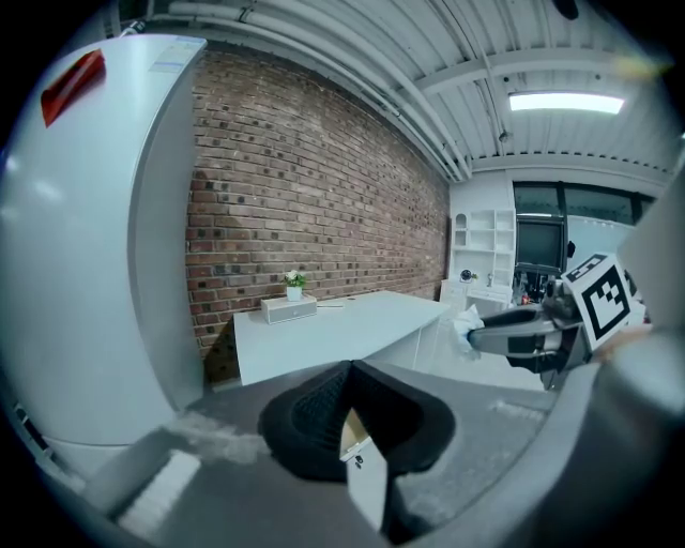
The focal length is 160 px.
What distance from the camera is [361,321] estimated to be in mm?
753

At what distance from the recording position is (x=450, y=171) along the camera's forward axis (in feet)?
6.68

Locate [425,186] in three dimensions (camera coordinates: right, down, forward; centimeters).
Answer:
(101.6, -122.6, 184.4)

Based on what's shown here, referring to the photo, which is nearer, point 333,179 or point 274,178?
point 274,178

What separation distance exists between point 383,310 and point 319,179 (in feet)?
3.00

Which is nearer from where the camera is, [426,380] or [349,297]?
[426,380]

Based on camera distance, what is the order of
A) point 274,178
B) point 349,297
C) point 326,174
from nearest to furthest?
point 274,178 → point 326,174 → point 349,297

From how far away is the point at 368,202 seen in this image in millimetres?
1231

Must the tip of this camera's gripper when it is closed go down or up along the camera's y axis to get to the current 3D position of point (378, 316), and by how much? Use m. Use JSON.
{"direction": "down", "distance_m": 0.141}

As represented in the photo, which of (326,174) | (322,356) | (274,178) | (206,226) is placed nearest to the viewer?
(322,356)

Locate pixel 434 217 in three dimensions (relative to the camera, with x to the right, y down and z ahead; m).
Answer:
(1.230, -0.888, 2.082)

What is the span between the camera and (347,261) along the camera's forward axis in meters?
1.17

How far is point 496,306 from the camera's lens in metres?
2.08

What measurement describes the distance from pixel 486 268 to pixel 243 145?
310.3cm

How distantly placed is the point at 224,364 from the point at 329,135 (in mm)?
1588

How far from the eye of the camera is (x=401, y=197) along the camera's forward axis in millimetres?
1519

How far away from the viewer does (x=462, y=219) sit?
2.23 m

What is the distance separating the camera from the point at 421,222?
184.4cm

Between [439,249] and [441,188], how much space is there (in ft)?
3.37

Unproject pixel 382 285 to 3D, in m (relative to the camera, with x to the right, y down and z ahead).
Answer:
(0.319, 0.054, 1.483)

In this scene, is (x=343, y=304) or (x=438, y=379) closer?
(x=438, y=379)

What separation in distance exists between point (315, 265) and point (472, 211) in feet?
8.67

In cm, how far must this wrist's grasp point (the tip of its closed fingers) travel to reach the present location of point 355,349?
44.4

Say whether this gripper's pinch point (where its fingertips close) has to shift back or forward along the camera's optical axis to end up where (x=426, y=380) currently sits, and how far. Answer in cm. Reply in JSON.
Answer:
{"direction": "back", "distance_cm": 3.5}

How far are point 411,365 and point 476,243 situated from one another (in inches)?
91.82

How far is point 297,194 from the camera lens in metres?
0.85

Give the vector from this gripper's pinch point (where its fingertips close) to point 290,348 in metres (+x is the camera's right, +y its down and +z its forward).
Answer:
(-0.199, 0.175, 0.385)
